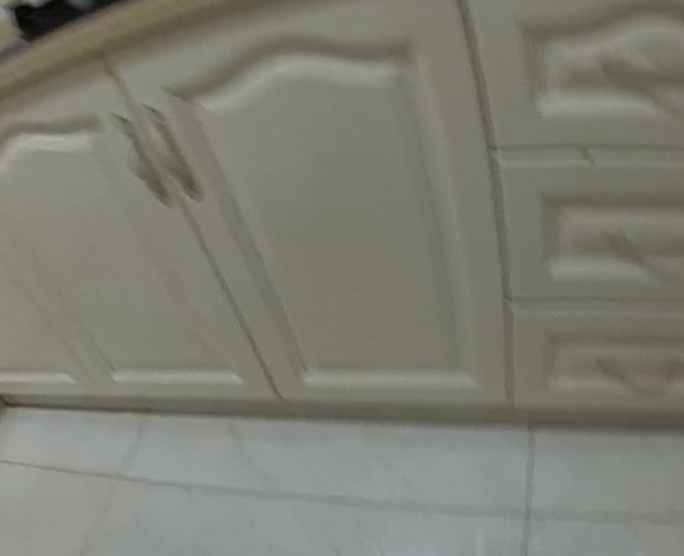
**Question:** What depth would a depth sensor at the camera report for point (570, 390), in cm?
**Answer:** 89.5

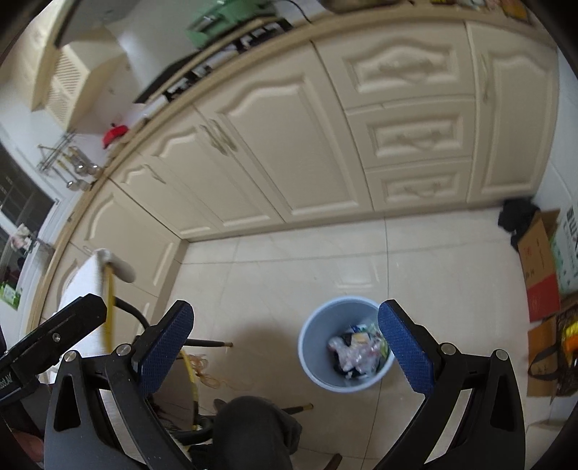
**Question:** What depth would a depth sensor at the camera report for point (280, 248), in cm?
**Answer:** 110.1

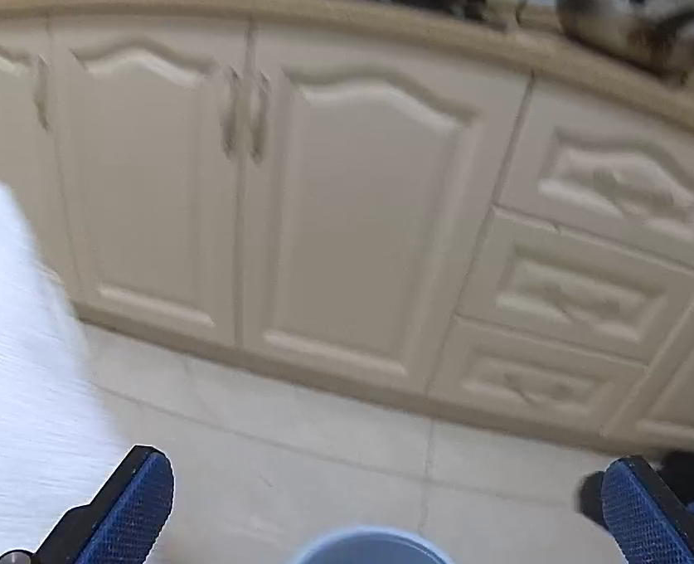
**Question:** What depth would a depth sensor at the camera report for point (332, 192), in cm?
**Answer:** 83.5

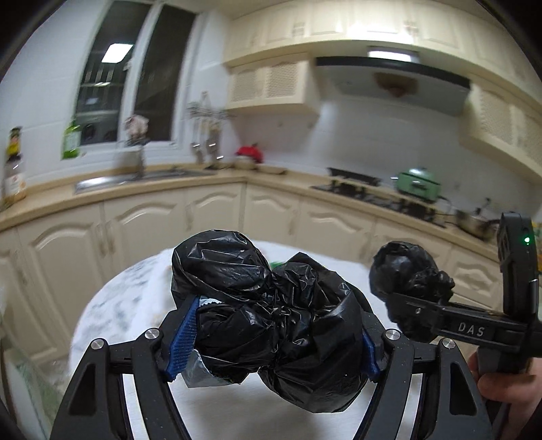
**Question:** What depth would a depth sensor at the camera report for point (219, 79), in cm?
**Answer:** 144.0

